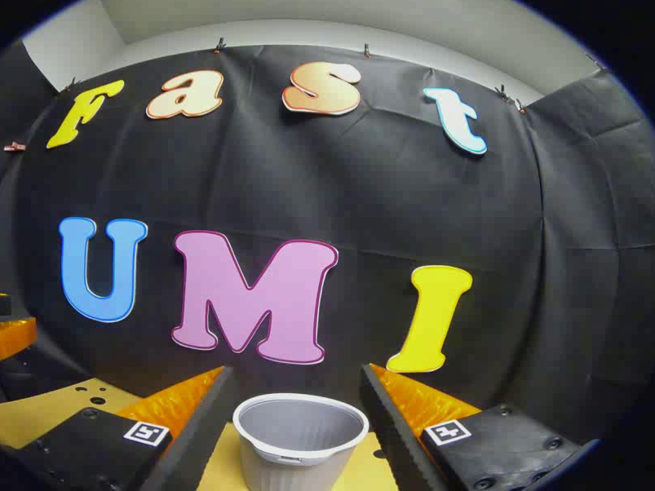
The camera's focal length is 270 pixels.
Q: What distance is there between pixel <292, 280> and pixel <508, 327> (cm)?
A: roughly 64 centimetres
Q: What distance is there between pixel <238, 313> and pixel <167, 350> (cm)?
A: roughly 27 centimetres
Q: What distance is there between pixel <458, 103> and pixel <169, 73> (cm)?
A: roughly 91 centimetres
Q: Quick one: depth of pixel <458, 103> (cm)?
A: roughly 60 centimetres
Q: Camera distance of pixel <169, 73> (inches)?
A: roughly 22 inches
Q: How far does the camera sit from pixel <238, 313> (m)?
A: roughly 0.54 metres
